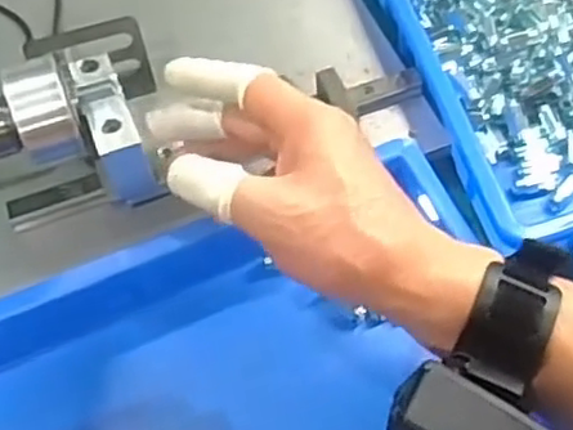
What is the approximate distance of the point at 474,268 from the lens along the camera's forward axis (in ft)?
1.12

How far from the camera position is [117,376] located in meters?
0.45

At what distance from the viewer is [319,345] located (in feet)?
1.44

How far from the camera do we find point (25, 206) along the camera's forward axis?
46.0 centimetres

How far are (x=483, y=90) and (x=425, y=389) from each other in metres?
0.22

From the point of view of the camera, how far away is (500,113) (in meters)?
0.49

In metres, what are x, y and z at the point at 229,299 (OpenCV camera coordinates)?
(-0.028, 0.045, 0.462)

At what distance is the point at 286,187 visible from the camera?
34.6 cm

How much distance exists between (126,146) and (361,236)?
0.13 metres

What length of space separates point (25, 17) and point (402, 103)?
0.821 ft

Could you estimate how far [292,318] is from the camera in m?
0.45

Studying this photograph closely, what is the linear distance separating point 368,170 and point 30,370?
21.7 cm

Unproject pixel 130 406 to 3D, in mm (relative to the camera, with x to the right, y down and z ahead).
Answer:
(-75, 95, 439)

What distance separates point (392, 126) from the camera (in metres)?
0.49

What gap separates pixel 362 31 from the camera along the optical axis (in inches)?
20.74

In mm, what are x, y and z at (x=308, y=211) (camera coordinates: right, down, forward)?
(11, -2, 338)

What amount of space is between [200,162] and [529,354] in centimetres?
16.8
